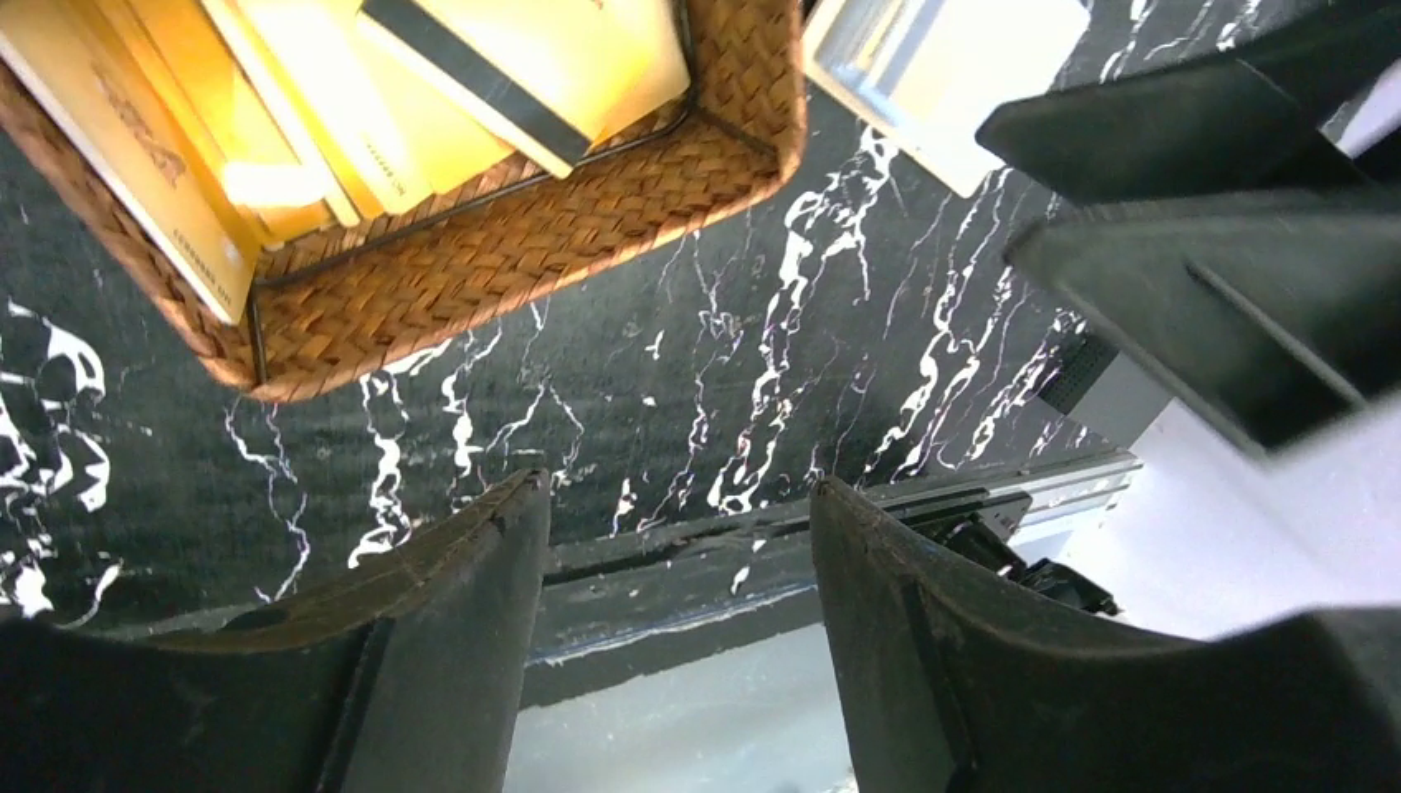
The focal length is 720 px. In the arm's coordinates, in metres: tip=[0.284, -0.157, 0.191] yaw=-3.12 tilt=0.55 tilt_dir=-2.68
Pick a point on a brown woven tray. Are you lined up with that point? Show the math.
Brown woven tray: at (420, 288)
Spot straight below the gripper: (511, 273)
Error right in the image ≈ -0.026 m
Error up in the image ≈ -0.006 m
Image right, in the arm's axes = (cos(yaw), sin(yaw)) = (cos(-3.12), sin(-3.12)) = (-1.000, -0.022)
Image up, in the arm's axes = (-sin(yaw), cos(yaw)) = (0.022, -1.000)
Move = error right × image right + error up × image up = -0.026 × (-1.000, -0.022) + (-0.006) × (0.022, -1.000) = (0.026, 0.007) m
Goal = tip + move = (0.284, -0.157) + (0.026, 0.007) = (0.310, -0.150) m
Length of the move = √(0.026² + 0.007²) = 0.027 m
Lined up (within 0.02 m)? 0.027 ≥ 0.02, so no
